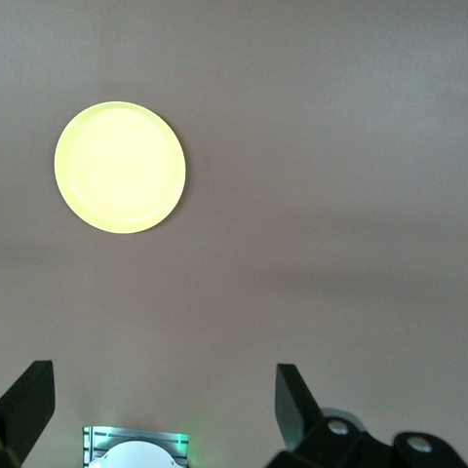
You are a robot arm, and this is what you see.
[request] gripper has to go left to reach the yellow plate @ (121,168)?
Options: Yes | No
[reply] Yes
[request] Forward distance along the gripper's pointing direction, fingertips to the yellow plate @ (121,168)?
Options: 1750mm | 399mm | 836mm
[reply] 399mm
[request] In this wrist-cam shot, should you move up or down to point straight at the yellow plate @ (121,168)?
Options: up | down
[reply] up
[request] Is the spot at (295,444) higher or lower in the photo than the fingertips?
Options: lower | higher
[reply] lower
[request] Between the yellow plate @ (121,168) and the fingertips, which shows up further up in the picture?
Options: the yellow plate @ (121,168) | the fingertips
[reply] the yellow plate @ (121,168)
